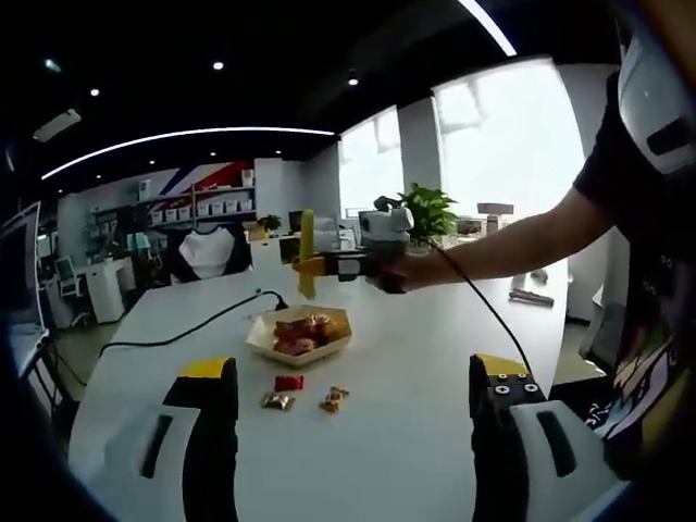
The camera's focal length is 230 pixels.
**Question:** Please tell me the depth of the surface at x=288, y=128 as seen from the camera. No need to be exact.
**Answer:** About 3.2 meters

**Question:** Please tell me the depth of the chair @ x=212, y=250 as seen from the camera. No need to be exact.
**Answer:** About 1.0 meters

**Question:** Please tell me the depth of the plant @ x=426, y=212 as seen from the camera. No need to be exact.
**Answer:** About 0.9 meters

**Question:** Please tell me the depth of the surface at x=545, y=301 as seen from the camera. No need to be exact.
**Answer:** About 0.5 meters

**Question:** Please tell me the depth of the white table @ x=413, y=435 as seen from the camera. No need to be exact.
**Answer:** About 0.2 meters

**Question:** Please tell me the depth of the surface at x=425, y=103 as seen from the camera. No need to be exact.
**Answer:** About 2.3 meters

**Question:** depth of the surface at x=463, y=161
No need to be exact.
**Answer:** About 2.2 meters

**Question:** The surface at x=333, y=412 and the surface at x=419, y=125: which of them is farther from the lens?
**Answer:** The surface at x=419, y=125

